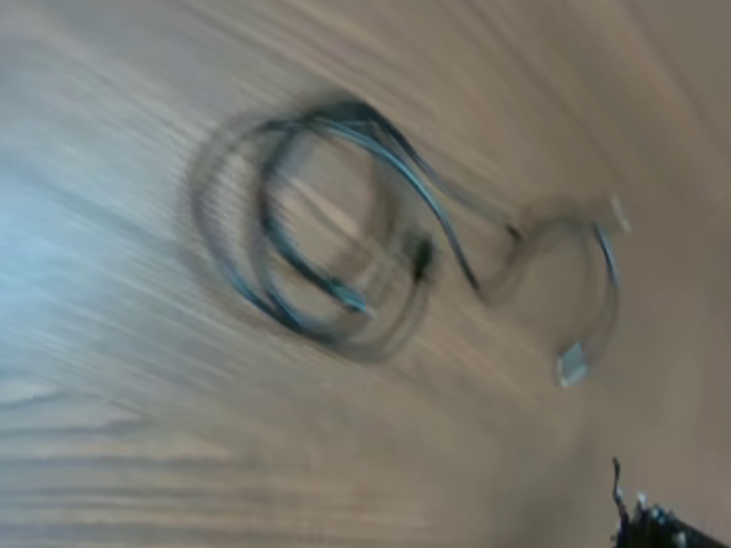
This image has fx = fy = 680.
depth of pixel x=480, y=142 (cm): 54
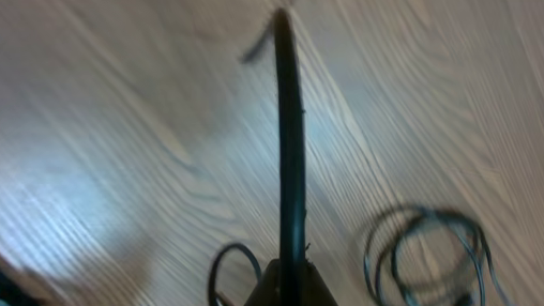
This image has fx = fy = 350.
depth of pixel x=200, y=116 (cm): 34
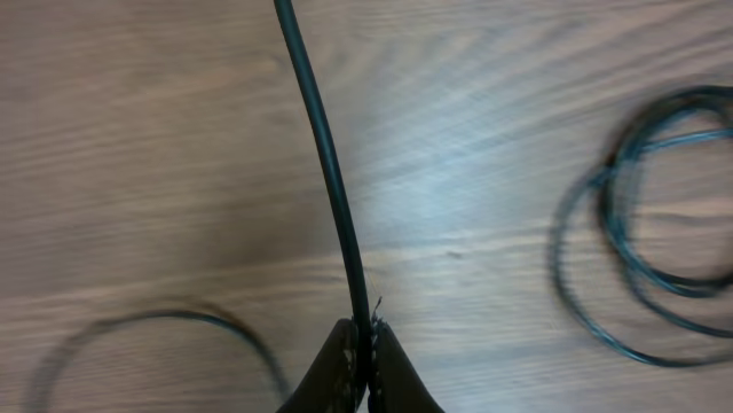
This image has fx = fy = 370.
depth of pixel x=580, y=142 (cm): 23
